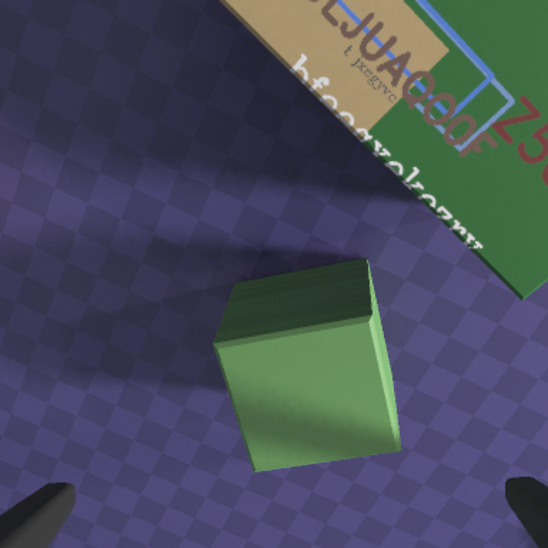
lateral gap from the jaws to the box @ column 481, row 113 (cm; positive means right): 3.1
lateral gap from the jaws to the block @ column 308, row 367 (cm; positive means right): 0.4
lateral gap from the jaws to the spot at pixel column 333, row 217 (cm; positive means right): 1.2
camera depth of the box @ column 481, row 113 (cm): 11.0
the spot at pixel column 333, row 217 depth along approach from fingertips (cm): 2.6
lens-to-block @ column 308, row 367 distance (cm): 15.3
